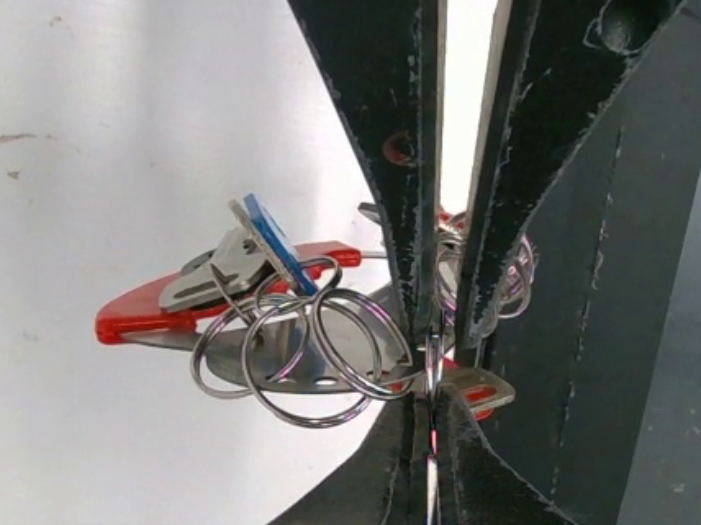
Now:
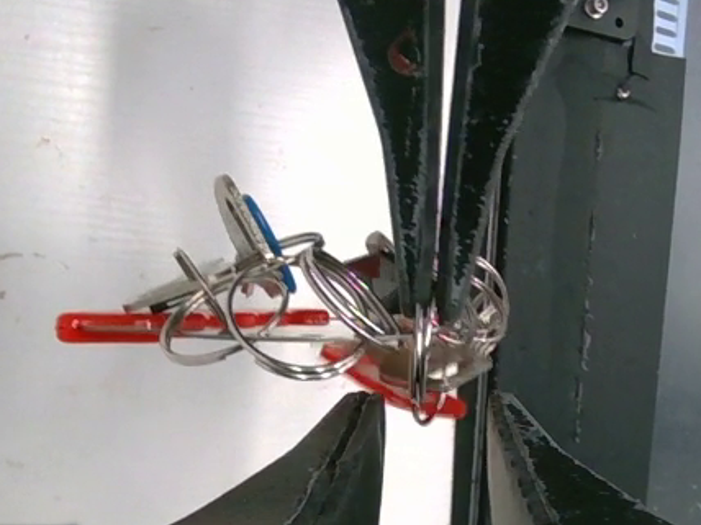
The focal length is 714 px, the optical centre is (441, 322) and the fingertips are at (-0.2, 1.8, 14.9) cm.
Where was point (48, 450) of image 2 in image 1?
[61, 326]
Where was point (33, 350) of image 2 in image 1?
[47, 230]
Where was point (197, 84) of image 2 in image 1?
out of view
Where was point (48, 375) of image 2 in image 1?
[61, 253]
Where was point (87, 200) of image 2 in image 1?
[99, 84]
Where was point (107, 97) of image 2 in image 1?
out of view
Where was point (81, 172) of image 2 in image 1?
[93, 55]
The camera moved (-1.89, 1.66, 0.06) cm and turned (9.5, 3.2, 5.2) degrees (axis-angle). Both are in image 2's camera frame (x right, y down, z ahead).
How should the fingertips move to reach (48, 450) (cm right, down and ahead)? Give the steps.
In image 1: (61, 326)
Lens distortion: small
With the camera's turn undone = (61, 326) rotated by (-9.5, -3.2, -5.2) degrees = (8, 486)
Disparity in x = 8 - 48 = -40 px
Pixels from centre = 8 - 441 = -433 px
Depth = (focal length × move right - pixels from centre × move ahead) / disparity = (714 × (-1.89) - (-433) × 0.06) / (-40) = (-1349.46 - (-25.98)) / (-40) = -1323.48 / (-40) = 33.1 cm
Right of the camera ≈ -18.5 cm
Down from the camera ≈ 6.0 cm
From the fingertips = (right, down, depth) - fingertips = (-18.5, 6.0, 33.1) - (-0.2, 1.8, 14.9) = (-18.3, 4.2, 18.2) cm
Between the fingers? no
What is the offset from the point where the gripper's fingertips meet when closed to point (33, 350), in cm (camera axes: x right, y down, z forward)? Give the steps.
In image 1: (47, 230)
Lens distortion: small
With the camera's turn undone = (47, 230) rotated by (-9.5, -3.2, -5.2) degrees = (-7, 387)
Disparity in x = -7 - 33 = -40 px
Pixels from centre = -7 - 441 = -448 px
Depth = (focal length × move right - pixels from centre × move ahead) / disparity = (714 × (-1.89) - (-448) × 0.06) / (-40) = (-1349.46 - (-26.88)) / (-40) = -1322.58 / (-40) = 33.1 cm
Right of the camera = (x - centre x) × depth / focal length = (33 - 441) × 33.1 / 714 = -18.9 cm
Down from the camera = (y - centre y) × depth / focal length = (350 - 322) × 33.1 / 714 = 1.3 cm
From the fingertips = (right, down, depth) - fingertips = (-18.9, 1.3, 33.1) - (-0.2, 1.8, 14.9) = (-18.7, -0.5, 18.2) cm
Between the fingers? no
